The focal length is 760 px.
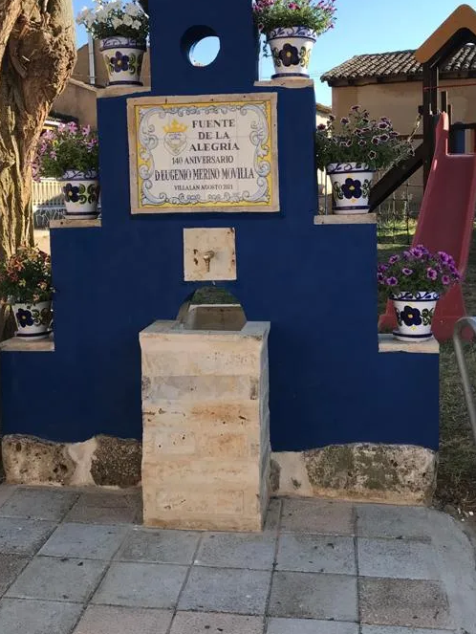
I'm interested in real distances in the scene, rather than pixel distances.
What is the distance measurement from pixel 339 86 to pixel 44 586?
21152 millimetres

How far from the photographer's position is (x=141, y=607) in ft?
9.85

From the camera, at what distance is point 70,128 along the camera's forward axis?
406cm

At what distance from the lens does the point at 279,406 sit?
157 inches

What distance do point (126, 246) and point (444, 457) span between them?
2210mm

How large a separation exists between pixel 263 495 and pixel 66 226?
1705 mm

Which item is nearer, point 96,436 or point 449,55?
point 96,436

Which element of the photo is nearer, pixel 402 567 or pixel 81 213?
pixel 402 567

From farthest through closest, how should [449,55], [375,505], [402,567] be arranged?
[449,55] > [375,505] > [402,567]

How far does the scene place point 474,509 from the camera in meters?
3.91

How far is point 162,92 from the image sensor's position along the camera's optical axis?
12.5 ft

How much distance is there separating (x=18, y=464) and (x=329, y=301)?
1.91 m

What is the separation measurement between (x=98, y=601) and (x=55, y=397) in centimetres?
136

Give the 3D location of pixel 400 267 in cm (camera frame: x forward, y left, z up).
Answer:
(399, -84, 26)

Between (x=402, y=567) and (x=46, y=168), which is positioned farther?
(x=46, y=168)

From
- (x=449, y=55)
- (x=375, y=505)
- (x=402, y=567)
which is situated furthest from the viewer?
(x=449, y=55)

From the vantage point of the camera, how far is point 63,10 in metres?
4.98

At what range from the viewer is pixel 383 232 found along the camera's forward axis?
15.9 m

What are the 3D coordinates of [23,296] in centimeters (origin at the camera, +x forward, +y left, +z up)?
(413, 117, 11)

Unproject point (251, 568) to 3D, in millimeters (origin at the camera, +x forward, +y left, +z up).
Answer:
(3294, -57, -1056)

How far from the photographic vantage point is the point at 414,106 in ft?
71.4

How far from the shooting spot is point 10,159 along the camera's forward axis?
4.91 metres

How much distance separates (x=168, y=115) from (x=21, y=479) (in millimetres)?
2118
